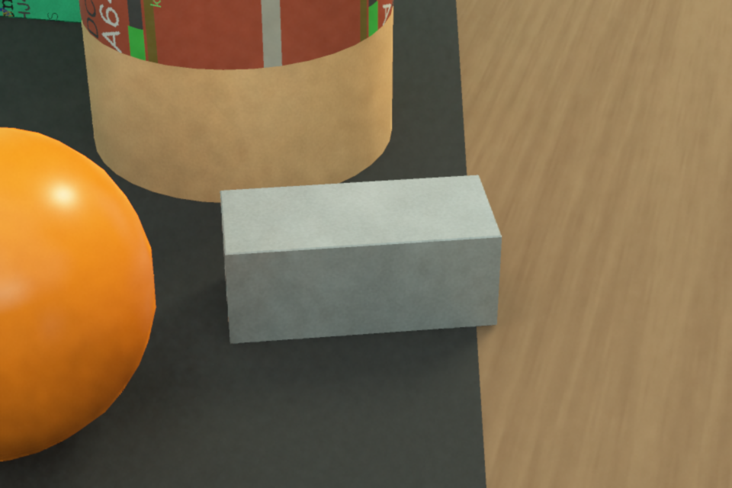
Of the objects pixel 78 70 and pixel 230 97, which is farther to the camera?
pixel 78 70

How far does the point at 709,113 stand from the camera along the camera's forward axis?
0.45 metres

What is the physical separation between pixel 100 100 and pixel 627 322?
6.23 inches

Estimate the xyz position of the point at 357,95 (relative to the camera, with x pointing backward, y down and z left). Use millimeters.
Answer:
(-407, -41, 2)

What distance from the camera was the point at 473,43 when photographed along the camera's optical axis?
0.49 meters

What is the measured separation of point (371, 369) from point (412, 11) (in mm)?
207

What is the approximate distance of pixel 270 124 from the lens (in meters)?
0.40

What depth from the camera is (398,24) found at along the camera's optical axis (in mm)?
507

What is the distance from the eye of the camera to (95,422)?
0.33m

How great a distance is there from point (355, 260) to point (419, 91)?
13.3 cm

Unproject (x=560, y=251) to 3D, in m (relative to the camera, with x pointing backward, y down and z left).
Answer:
(-0.386, 0.002, -0.050)

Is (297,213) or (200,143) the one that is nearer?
(297,213)

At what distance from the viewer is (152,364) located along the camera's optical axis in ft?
1.13

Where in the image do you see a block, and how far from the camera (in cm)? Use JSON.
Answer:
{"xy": [359, 258], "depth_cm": 34.2}

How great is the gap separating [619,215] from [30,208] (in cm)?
17.7

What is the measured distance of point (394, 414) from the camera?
32.8 cm

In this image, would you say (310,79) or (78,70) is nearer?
(310,79)

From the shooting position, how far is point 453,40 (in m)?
0.50
